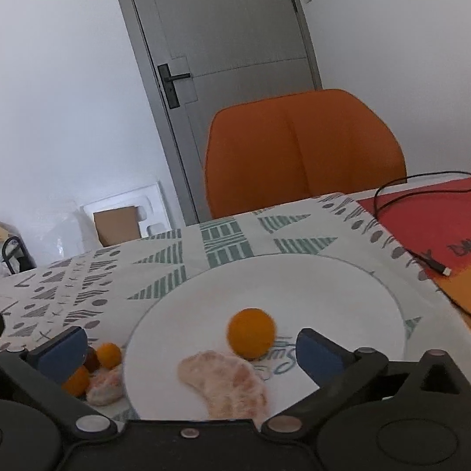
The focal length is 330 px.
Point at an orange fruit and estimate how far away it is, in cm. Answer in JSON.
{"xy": [251, 328], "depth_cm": 23.8}
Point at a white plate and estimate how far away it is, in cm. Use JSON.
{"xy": [332, 297], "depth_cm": 25.2}
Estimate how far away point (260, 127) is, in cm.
69.1
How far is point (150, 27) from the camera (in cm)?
132.2
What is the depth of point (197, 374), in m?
0.229
